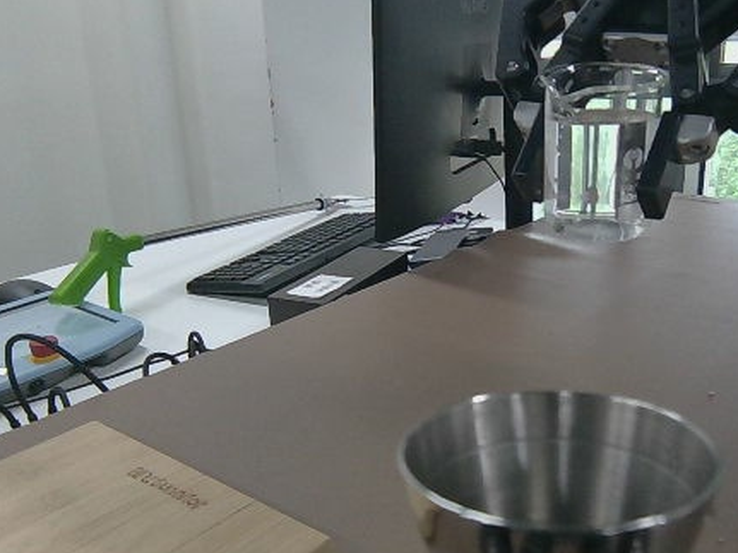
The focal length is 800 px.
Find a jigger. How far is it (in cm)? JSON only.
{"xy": [526, 533], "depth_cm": 19.8}
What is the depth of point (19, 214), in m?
2.442
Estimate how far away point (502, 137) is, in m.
1.245
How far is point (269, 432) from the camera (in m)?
0.588
